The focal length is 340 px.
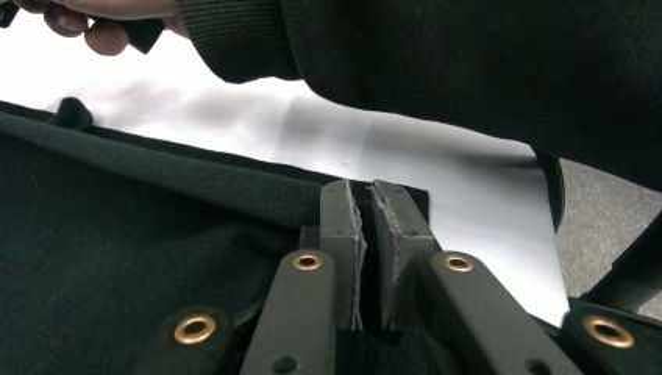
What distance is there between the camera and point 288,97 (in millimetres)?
244

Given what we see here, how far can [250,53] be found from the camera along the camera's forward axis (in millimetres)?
146

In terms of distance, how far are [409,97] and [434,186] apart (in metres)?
0.073

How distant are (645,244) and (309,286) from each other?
0.385 m

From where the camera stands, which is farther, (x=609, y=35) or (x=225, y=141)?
(x=225, y=141)

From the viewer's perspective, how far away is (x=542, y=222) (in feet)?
0.620

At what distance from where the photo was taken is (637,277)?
31.8 centimetres

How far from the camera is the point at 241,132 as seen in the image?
0.222 m

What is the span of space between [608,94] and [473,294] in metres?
0.098

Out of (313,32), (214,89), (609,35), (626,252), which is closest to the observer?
(609,35)

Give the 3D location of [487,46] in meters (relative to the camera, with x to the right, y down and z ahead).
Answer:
(0.055, -0.049, 0.117)

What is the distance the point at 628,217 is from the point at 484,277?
127.7 centimetres

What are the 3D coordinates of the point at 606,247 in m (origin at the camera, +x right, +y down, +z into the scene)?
(0.775, 0.168, 0.945)

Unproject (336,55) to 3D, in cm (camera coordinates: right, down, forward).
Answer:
(0.2, -5.3, 13.7)

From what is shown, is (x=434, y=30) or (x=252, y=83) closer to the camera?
(x=434, y=30)

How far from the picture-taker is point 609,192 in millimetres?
1062

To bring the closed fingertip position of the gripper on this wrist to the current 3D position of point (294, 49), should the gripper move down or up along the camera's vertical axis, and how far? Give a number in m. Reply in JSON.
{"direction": "up", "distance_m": 0.065}

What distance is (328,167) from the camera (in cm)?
20.7

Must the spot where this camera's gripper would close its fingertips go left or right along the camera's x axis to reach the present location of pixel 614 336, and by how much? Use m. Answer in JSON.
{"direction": "right", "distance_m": 0.037}

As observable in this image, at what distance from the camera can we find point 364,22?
0.415ft

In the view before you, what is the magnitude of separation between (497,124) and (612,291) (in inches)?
12.88

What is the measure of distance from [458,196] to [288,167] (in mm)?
102

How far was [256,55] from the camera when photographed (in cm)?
14.7

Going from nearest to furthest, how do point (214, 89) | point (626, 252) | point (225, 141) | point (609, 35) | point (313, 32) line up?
point (609, 35) → point (313, 32) → point (225, 141) → point (214, 89) → point (626, 252)

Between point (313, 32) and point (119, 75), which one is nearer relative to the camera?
point (313, 32)

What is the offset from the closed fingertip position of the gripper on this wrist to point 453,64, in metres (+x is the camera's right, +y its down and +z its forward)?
(0.036, -0.053, 0.013)

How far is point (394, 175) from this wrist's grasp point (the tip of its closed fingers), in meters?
0.097
